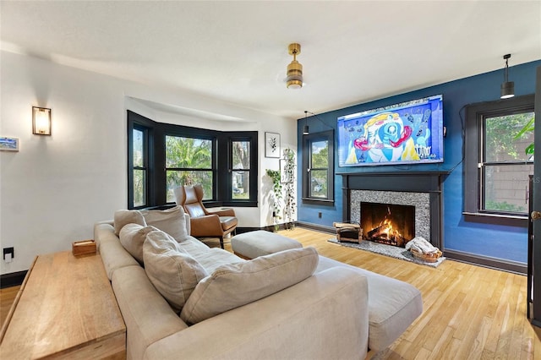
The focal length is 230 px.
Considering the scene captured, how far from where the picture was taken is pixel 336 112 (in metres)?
4.58

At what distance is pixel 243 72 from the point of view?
2.91m

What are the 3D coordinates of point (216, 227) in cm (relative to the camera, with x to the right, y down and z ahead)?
(-80, 71, 348)

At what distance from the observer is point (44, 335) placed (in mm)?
837

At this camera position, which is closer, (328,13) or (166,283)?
(166,283)

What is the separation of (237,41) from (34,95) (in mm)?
2307

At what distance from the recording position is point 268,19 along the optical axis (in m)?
1.93

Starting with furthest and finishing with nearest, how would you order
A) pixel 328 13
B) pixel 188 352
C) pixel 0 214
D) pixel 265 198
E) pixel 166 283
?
pixel 265 198, pixel 0 214, pixel 328 13, pixel 166 283, pixel 188 352

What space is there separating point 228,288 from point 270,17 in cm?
202

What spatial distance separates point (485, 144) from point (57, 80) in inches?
207

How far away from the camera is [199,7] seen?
5.90 ft

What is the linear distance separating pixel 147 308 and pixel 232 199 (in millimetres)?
3936

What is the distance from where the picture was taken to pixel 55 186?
104 inches

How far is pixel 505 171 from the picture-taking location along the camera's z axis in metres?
2.89

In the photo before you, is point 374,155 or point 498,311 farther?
point 374,155

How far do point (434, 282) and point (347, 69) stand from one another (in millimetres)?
2641

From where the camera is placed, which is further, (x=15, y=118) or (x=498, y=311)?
(x=15, y=118)

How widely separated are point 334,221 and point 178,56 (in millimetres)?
3798

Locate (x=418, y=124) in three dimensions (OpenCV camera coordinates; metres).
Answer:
(2.17, -0.81, 3.41)

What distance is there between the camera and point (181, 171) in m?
4.31

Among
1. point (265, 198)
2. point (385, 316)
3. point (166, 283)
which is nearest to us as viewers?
point (166, 283)

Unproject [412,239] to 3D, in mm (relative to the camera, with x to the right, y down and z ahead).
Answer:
(2179, 912, 3566)

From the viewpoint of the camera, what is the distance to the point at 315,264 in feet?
3.87
